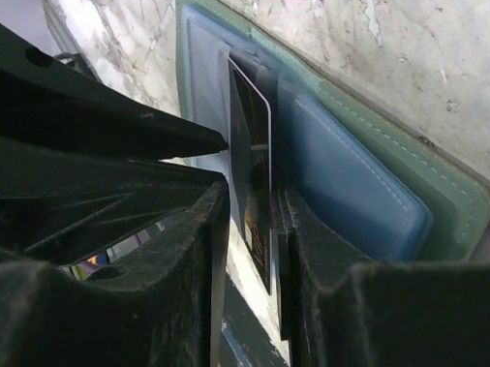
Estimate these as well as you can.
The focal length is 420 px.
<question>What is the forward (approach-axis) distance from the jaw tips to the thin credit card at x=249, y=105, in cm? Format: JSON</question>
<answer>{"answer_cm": 2.4}</answer>
